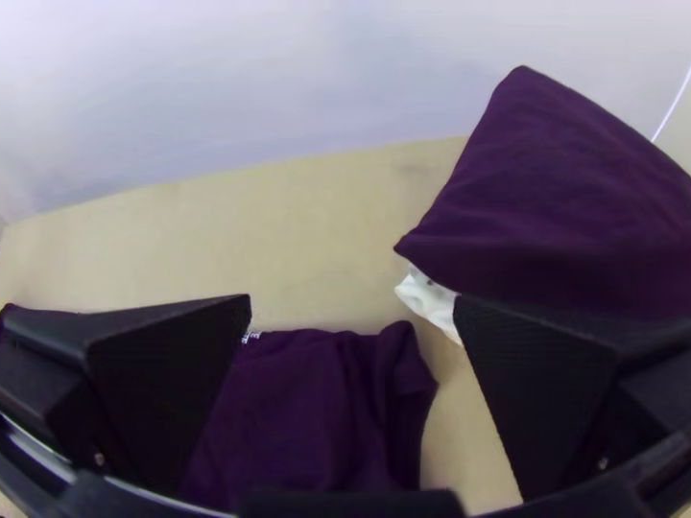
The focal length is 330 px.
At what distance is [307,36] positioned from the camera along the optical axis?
0.33 meters

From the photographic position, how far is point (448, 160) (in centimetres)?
33.0

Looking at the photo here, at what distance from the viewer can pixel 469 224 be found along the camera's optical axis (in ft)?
0.58

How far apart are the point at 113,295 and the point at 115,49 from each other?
33.1 cm

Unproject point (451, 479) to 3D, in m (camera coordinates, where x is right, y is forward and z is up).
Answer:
(0.080, 0.208, -0.177)

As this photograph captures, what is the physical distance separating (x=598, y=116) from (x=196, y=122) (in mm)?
511

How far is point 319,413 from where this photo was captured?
208mm

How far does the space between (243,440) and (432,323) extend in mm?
187

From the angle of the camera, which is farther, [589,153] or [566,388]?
[589,153]

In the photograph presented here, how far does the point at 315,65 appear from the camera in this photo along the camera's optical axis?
373 mm

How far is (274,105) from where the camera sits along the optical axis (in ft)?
1.41

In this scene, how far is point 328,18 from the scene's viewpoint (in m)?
0.31

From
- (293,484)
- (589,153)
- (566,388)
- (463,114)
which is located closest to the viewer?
(566,388)

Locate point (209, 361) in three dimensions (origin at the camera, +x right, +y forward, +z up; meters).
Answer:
(-0.035, 0.079, -0.028)

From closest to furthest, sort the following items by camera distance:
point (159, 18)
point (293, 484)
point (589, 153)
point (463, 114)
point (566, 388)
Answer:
point (566, 388) → point (589, 153) → point (293, 484) → point (159, 18) → point (463, 114)

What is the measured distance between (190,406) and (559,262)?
176 mm

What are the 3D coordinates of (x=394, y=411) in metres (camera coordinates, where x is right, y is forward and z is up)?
(0.034, 0.219, -0.111)

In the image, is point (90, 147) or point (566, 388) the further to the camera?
point (90, 147)

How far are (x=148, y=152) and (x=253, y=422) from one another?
48.6 centimetres

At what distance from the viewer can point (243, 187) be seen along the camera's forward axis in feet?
1.18

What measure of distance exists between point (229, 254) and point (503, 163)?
0.867 feet

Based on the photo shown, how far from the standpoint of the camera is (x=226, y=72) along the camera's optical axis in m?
0.37

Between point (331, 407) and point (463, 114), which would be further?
point (463, 114)
